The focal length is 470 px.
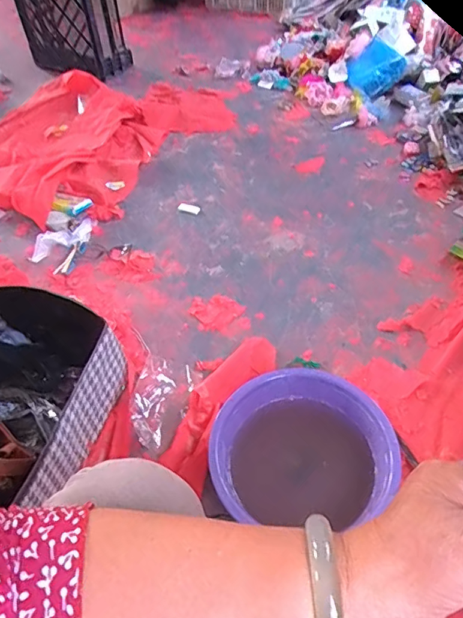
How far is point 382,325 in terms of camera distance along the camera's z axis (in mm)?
1036

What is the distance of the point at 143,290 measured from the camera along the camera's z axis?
113.8 centimetres

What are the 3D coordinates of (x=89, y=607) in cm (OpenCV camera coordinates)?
(-7.3, 15.4, 24.5)

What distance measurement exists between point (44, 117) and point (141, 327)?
1085 mm

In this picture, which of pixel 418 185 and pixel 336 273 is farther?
pixel 418 185

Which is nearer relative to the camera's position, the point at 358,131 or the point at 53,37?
the point at 358,131

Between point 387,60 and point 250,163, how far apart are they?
26.54 inches

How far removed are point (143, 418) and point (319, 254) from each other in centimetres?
60.3

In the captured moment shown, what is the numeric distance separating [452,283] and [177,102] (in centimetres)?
110.1

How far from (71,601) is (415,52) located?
1977 mm

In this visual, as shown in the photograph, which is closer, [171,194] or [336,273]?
[336,273]

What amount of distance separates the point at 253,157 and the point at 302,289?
1.937ft

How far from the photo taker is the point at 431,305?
1073mm

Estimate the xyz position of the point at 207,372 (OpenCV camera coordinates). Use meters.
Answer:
(-0.049, 0.131, 0.972)

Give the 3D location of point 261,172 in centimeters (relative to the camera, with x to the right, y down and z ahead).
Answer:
(9.2, -41.6, 144.7)

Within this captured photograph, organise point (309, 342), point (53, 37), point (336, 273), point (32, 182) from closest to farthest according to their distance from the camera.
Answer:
1. point (309, 342)
2. point (336, 273)
3. point (32, 182)
4. point (53, 37)

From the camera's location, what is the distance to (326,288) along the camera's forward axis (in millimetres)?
1115

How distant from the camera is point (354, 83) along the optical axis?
5.470 feet

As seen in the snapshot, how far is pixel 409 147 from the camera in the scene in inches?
58.92

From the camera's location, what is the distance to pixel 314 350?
3.327ft

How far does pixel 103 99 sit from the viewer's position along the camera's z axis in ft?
5.362

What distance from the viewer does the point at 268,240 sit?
1.241 metres

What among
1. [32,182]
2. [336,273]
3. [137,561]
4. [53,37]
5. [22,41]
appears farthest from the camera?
[22,41]
